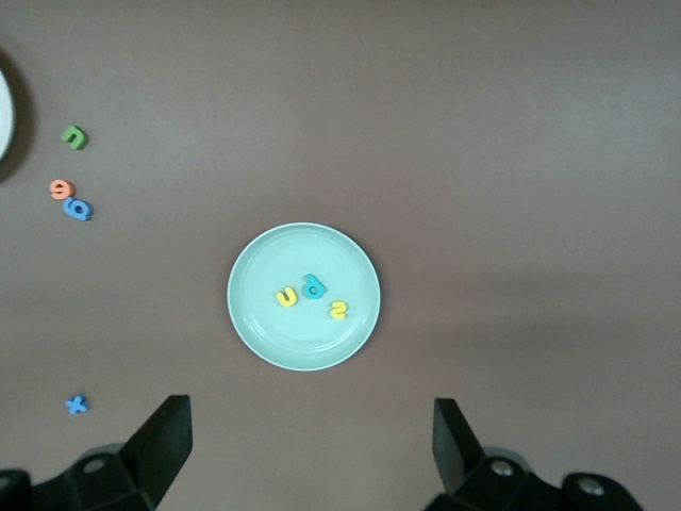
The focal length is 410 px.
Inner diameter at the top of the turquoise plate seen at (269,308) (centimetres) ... 18.8
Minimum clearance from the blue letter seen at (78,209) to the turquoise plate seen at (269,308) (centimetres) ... 20.3
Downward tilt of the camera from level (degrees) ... 81
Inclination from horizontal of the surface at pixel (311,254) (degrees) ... 3
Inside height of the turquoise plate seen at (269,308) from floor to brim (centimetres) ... 1.7
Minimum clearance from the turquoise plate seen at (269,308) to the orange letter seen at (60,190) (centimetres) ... 23.3
